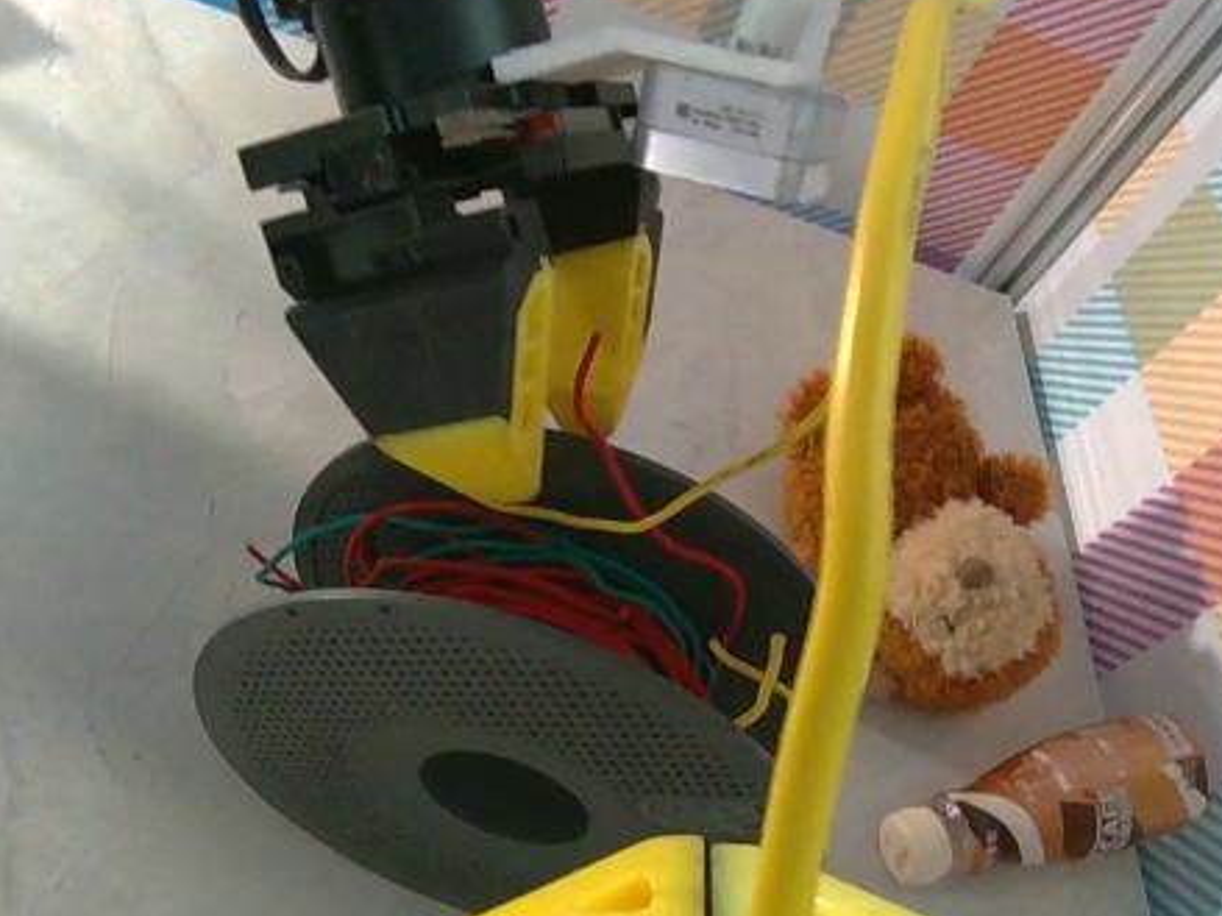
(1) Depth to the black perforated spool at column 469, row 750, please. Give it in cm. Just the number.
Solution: 29.6
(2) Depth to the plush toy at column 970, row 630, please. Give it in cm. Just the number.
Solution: 49.9
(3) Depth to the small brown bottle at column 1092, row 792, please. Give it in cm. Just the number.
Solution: 49.6
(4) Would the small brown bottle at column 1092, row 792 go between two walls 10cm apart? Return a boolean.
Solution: True
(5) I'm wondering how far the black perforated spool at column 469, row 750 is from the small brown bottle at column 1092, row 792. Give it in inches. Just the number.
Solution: 12.7
